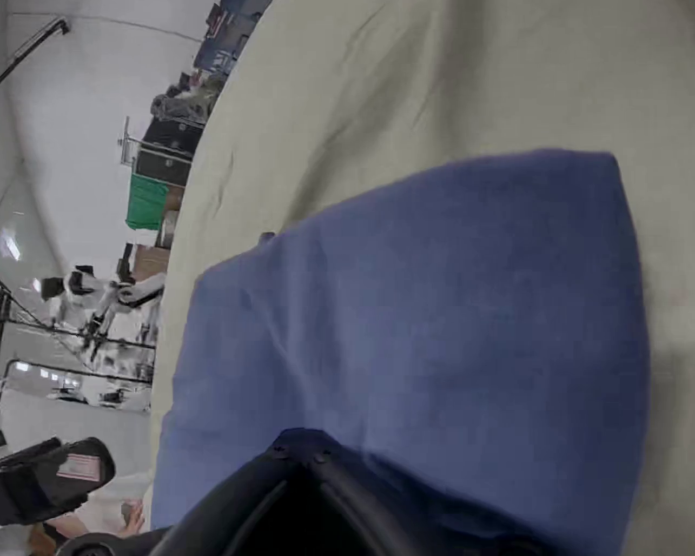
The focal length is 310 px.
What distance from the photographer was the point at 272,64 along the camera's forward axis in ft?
1.227

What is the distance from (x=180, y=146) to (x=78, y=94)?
11.293ft

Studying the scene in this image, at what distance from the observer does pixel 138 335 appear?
2.953 m

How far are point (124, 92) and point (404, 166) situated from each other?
7.644 meters

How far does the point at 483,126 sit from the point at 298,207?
0.122 metres

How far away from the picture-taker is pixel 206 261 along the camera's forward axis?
1.311 feet

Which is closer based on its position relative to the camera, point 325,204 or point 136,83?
point 325,204

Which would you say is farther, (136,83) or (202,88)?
(136,83)

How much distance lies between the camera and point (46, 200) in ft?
21.410

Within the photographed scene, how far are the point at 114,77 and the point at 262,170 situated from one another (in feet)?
24.114

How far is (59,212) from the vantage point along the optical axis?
720.4 cm

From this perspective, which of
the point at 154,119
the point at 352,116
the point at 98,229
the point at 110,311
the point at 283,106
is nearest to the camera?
the point at 352,116

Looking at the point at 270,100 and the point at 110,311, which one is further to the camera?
the point at 110,311

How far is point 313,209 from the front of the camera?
0.170 m

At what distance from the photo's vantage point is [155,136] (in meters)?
4.279

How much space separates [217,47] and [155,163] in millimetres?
2814

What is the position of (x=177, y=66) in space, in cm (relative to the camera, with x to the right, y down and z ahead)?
(-315.1, -431.6, 454.6)

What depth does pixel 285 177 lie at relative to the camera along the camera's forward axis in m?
0.215

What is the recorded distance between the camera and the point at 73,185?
6.460 m

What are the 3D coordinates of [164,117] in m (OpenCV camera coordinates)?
(-2.231, -2.121, 3.116)

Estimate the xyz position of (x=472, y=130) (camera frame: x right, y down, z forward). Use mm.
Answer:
(44, -51, 94)

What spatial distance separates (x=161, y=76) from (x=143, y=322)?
5.141 metres

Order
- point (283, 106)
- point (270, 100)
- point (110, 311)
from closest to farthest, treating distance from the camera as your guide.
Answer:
1. point (283, 106)
2. point (270, 100)
3. point (110, 311)
